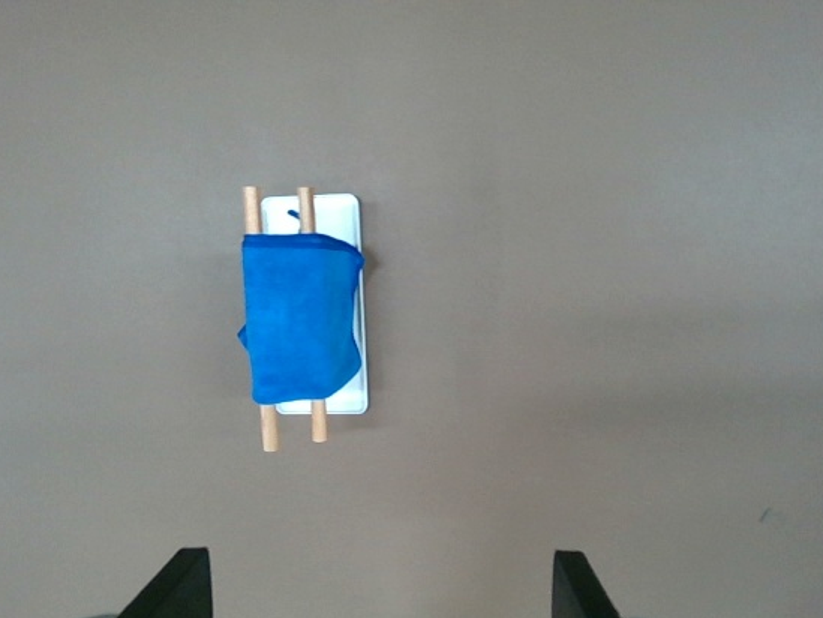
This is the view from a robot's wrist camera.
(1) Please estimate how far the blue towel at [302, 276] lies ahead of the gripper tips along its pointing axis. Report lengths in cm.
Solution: 37 centimetres.
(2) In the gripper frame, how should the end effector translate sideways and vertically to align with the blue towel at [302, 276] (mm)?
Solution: Left by 95 millimetres / up by 111 millimetres.
